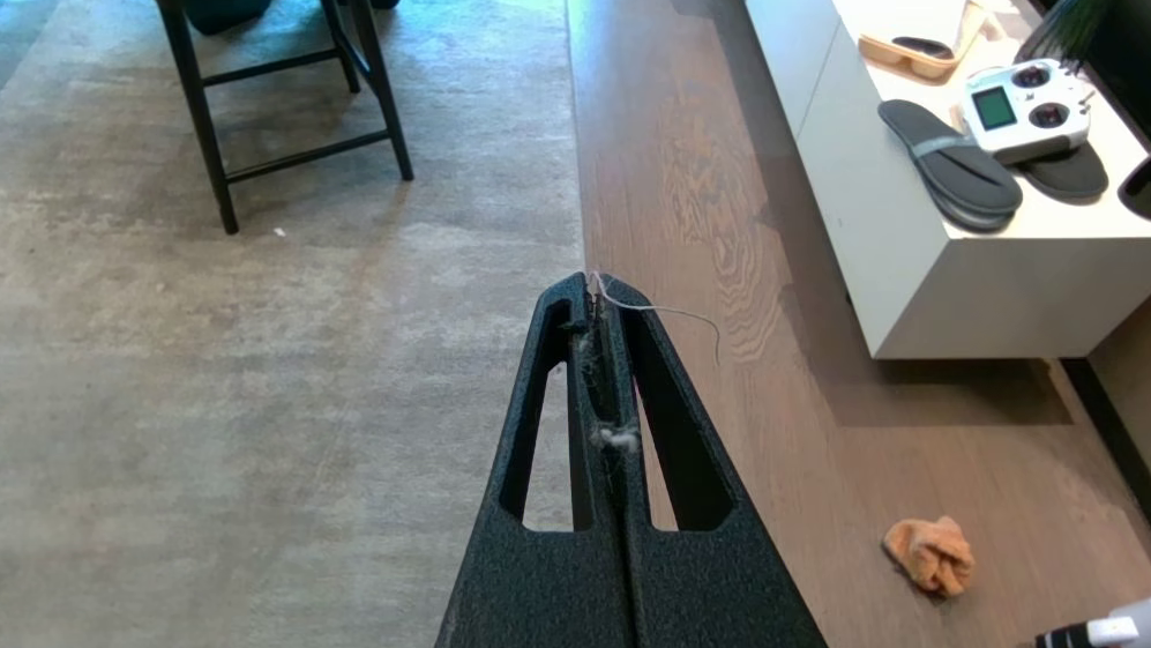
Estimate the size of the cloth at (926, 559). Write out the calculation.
Physical span ≈ 11.0 cm
Opposite edges: (907, 577), (961, 528)
Span in the image = sqrt((961 - 907)^2 + (577 - 528)^2) = 73 px
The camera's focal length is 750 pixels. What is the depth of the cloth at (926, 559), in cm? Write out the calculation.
Depth = focal length * physical span / span in the image = 750 * 11.0 / 73 = 113.0 cm
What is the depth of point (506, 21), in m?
2.116
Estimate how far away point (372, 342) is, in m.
1.427
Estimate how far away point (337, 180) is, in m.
1.702
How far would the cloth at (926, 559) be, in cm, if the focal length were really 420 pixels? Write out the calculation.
Depth = focal length * physical span / span in the image = 420 * 11.0 / 73 = 63.3 cm
